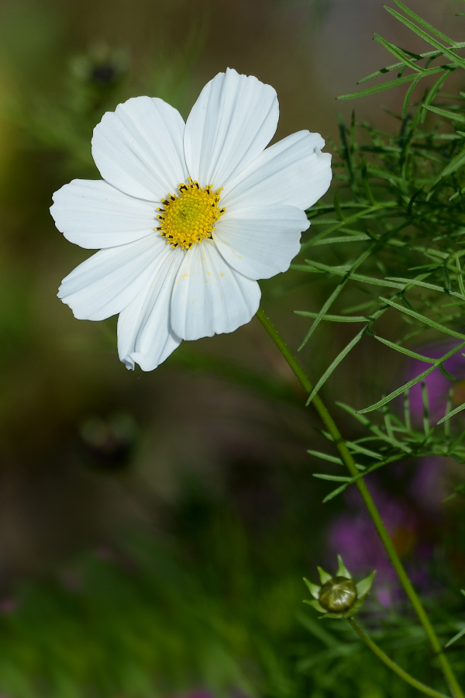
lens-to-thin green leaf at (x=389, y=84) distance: 24.0 cm
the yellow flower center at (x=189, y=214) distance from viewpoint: 23.8 cm
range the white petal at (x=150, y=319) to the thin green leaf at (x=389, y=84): 7.8 cm
